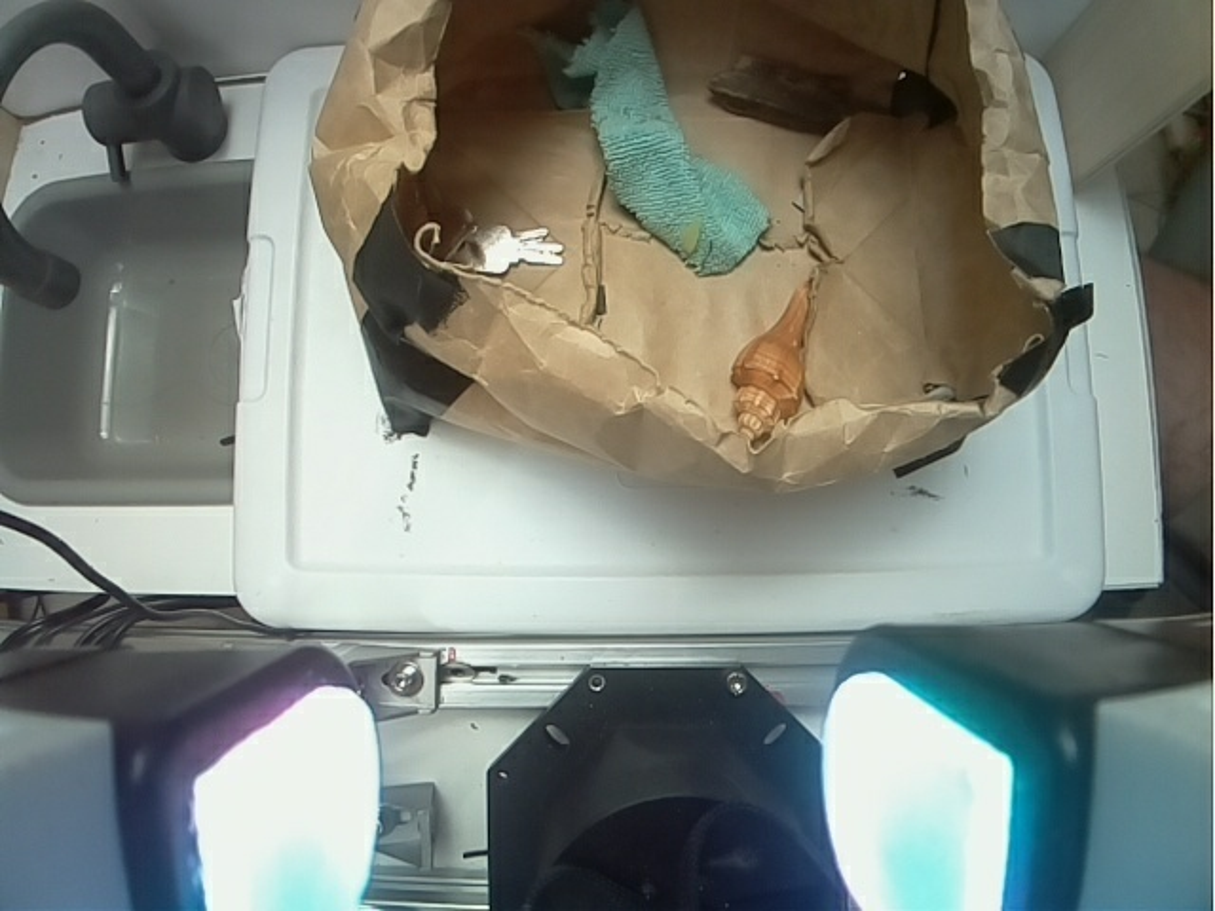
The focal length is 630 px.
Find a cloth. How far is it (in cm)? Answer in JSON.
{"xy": [665, 152], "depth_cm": 28.0}
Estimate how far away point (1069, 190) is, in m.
0.295
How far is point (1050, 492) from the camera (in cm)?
28.4
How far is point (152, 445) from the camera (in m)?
0.310
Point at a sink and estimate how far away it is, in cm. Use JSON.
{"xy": [114, 456], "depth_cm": 31.0}
